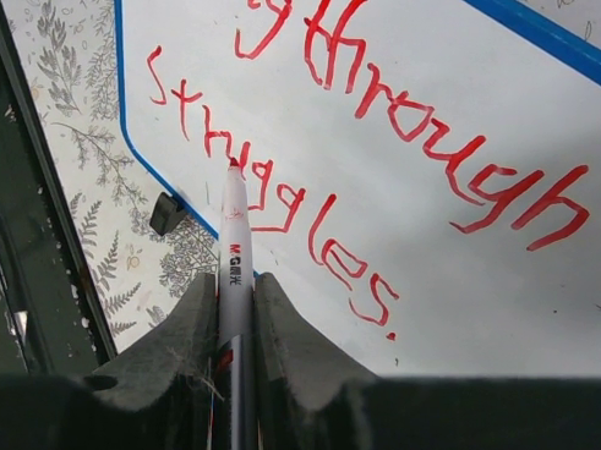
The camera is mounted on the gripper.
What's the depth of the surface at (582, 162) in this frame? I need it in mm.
155 mm from the camera.

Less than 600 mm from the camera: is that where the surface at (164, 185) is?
yep

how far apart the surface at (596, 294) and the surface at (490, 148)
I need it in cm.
Just about 5.5 cm.

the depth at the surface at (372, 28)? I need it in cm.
Close to 17.7 cm.

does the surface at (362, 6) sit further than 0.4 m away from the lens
nope

